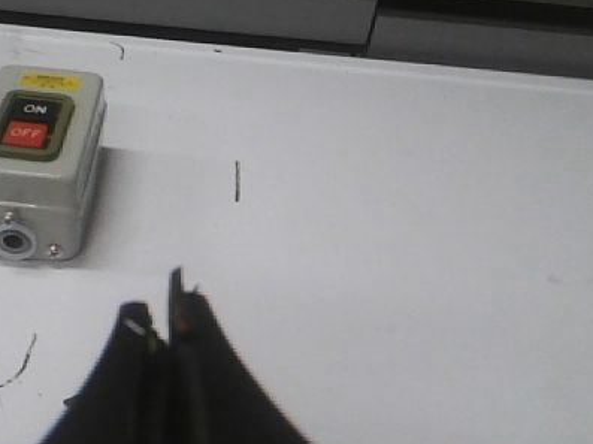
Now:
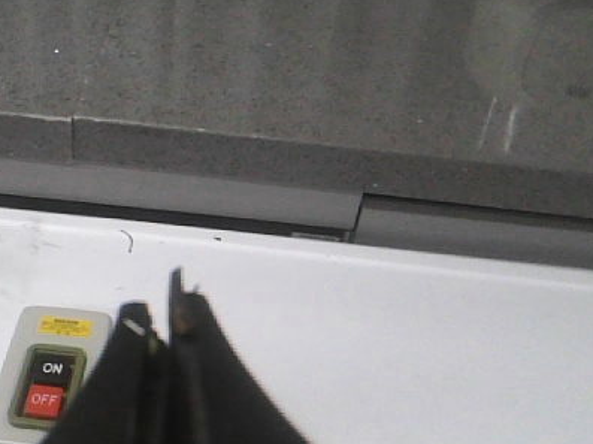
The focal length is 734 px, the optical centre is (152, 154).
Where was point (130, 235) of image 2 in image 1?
[122, 46]
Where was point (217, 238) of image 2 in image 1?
[217, 50]
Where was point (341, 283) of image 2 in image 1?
[355, 87]
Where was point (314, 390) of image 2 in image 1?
[329, 172]
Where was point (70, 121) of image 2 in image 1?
out of view
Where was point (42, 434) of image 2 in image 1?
[23, 162]
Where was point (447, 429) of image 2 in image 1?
[479, 205]
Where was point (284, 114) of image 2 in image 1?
out of view
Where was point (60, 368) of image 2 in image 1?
[44, 109]
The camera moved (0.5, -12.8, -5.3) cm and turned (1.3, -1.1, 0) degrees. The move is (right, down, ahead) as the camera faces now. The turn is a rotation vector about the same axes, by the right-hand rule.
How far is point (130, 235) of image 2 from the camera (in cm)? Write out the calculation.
In image 1: (122, 46)
Lens distortion: small
With the camera's turn undone = (122, 46) rotated by (-1.3, 1.1, 0) degrees = (136, 63)
Disparity in y = 63 - 235 = -172 px
Pixels from centre = 63 - 154 = -91 px
Depth = (focal length * move down - pixels from centre * move ahead) / disparity = (734 * (-12.8) - (-91) * (-5.3)) / (-172) = (-9395.2 - 482.3) / (-172) = -9877.5 / (-172) = 57.4 cm
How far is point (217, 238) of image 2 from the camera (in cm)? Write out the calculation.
In image 1: (217, 50)
Lens distortion: small
With the camera's turn undone = (217, 50) rotated by (-1.3, 1.1, 0) degrees = (231, 67)
Disparity in y = 67 - 238 = -171 px
Pixels from centre = 67 - 154 = -87 px
Depth = (focal length * move down - pixels from centre * move ahead) / disparity = (734 * (-12.8) - (-87) * (-5.3)) / (-171) = (-9395.2 - 461.1) / (-171) = -9856.3 / (-171) = 57.6 cm
